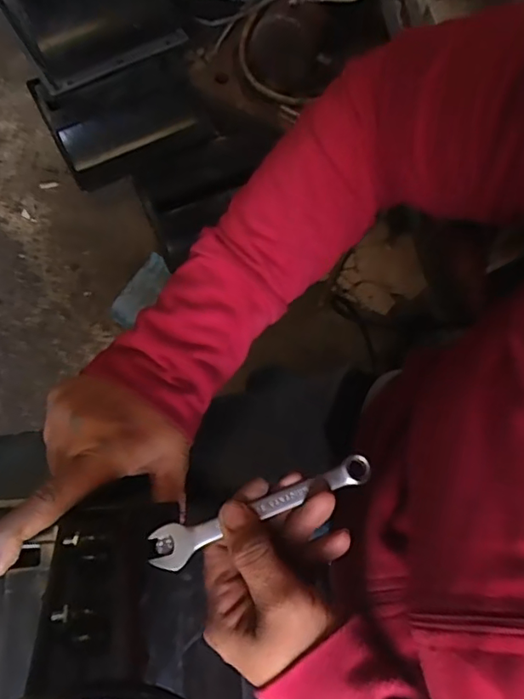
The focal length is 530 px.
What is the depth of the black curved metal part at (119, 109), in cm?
88.2
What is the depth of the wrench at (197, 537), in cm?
30.2
